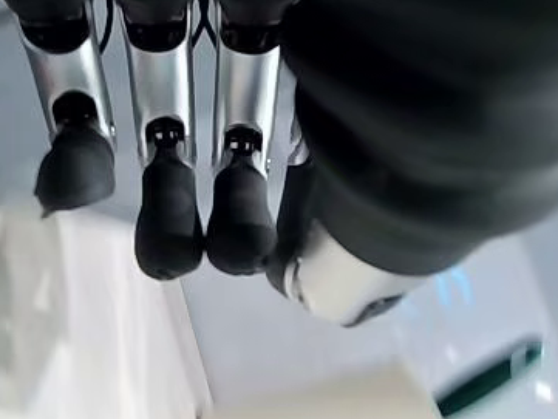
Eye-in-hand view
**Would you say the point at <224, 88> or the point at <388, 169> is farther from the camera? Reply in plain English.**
the point at <224, 88>

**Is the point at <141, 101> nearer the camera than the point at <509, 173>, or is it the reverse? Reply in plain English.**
Should be the point at <509, 173>.

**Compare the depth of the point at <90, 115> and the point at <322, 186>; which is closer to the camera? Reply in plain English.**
The point at <322, 186> is nearer the lens.

